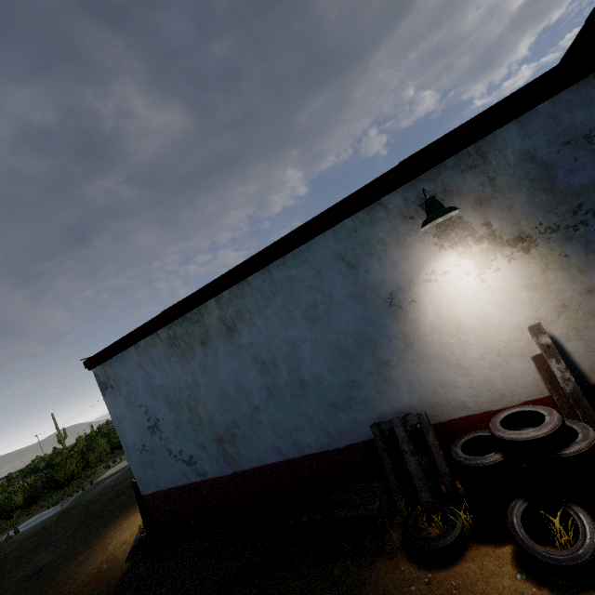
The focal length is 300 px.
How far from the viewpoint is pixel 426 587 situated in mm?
2977

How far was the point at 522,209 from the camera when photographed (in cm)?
353

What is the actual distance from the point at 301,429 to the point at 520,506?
300cm

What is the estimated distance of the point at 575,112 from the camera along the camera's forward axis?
10.7 feet

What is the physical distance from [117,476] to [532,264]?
2106 cm

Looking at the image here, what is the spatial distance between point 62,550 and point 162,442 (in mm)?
6359

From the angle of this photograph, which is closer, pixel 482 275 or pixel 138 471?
pixel 482 275

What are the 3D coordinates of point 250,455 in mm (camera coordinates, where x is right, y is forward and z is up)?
(-874, 5539, -2934)

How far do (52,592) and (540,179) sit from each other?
37.6 feet

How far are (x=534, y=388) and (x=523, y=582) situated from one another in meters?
1.97

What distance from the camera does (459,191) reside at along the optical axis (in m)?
3.77

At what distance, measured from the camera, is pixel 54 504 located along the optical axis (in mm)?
17281

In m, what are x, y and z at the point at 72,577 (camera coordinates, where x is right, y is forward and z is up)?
(-4.94, 6.55, -6.17)

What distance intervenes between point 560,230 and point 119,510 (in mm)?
13622

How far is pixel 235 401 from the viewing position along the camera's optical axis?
5547 mm

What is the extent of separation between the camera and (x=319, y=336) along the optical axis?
15.5 feet

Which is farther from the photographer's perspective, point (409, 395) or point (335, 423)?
point (335, 423)

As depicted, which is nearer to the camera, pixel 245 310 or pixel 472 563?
pixel 472 563

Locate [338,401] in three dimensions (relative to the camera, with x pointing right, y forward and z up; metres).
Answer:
(0.66, 4.72, -1.65)

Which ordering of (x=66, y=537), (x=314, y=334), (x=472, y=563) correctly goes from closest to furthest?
1. (x=472, y=563)
2. (x=314, y=334)
3. (x=66, y=537)

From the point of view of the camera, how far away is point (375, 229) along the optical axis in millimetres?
4227

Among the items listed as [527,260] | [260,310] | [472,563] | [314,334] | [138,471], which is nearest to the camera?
[472,563]

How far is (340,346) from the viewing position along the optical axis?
4617mm
